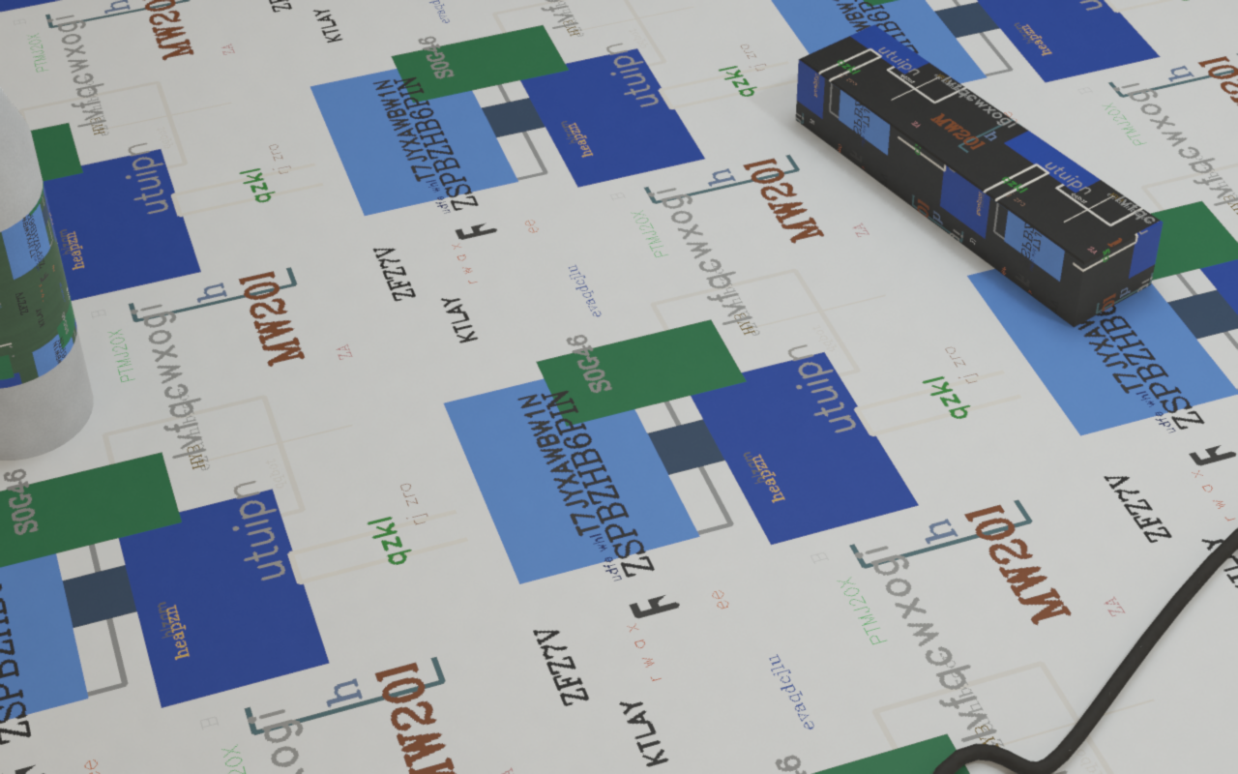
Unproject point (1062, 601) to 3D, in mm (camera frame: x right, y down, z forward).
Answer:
(169, 82, 870)

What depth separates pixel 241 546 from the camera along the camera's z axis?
89.7 centimetres

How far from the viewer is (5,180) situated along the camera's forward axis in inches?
33.46

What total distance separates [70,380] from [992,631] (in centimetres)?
38.3

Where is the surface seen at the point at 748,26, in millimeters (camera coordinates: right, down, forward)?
(66, -183, 1156)

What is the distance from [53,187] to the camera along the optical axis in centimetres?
106.7

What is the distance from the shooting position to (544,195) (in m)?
1.06

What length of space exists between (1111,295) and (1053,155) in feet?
0.23

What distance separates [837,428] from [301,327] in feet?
0.78

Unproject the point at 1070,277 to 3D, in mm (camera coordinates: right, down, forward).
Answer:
(192, -47, 971)

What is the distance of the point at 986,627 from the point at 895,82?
0.30 m

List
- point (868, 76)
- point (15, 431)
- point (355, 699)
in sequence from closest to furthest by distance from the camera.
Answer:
point (355, 699) → point (15, 431) → point (868, 76)

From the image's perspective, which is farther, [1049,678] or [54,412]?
[54,412]

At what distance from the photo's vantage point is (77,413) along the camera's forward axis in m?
0.94

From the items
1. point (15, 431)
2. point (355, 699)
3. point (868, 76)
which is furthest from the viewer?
point (868, 76)

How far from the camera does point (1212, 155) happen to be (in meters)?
1.07

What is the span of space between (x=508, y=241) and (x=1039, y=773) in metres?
0.36

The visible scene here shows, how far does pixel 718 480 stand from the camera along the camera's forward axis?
3.019 feet

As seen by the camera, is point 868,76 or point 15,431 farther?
point 868,76

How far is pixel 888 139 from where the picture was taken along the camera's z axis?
1.04 m

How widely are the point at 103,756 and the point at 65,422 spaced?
0.17m

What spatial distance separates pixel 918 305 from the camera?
997 millimetres
